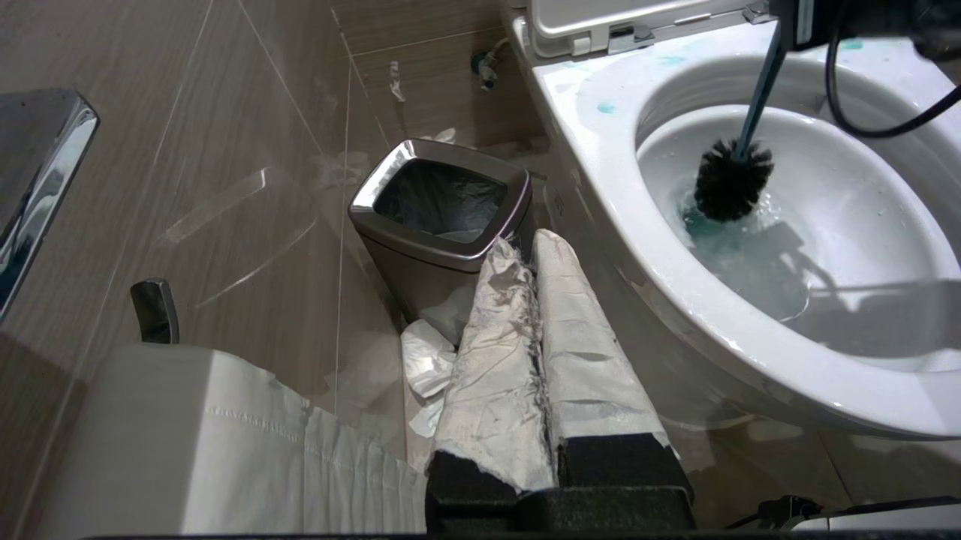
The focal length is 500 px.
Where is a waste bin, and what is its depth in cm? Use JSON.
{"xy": [441, 199], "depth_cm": 75.2}
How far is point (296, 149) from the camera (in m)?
0.55
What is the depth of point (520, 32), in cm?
60.5
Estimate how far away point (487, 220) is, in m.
0.74
